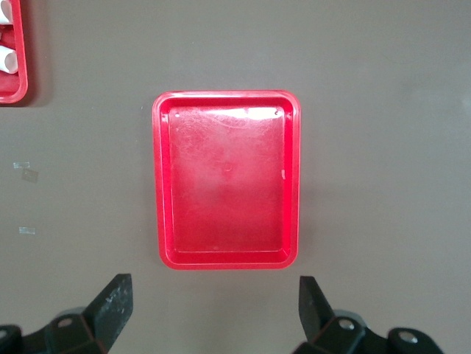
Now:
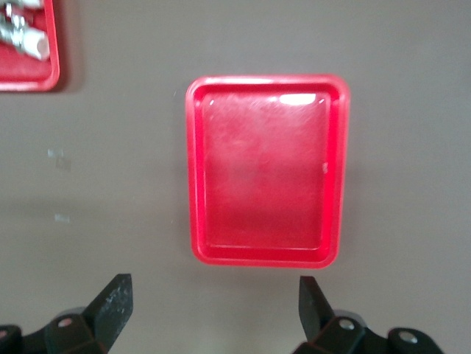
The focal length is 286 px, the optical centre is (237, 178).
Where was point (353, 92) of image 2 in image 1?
[305, 106]
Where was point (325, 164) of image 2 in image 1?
[283, 171]
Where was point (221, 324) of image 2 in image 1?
[190, 330]
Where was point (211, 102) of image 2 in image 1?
[177, 114]
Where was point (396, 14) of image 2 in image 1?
[338, 39]
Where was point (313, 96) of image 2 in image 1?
[270, 109]
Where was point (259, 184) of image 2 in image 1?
[223, 191]
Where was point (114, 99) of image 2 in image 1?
[83, 113]
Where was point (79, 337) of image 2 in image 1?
on the gripper
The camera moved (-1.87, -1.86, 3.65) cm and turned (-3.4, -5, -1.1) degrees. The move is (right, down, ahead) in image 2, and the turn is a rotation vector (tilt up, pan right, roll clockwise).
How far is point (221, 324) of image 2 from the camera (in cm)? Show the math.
Same point in image 1: (190, 330)
Lens distortion: small
Without the rotation = (190, 330) rotated by (3.4, 5, 1.1) degrees = (214, 307)
Shift in y = 307 - 324 = -17 px
Pixels from centre = 307 - 178 = 129 px
Depth = (focal length * move down - pixels from centre * move ahead) / shift = (286 * (-1.86) - 129 * 3.65) / (-17) = (-531.96 - 470.85) / (-17) = -1002.81 / (-17) = 59.0 cm
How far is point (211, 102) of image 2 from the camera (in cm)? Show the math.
Same point in image 1: (177, 114)
Lens distortion: small
Without the rotation = (177, 114) rotated by (3.4, 5, 1.1) degrees = (203, 96)
Shift in x = 203 - 211 = -8 px, too small to triangulate
Depth by eye ~ 50.0 cm
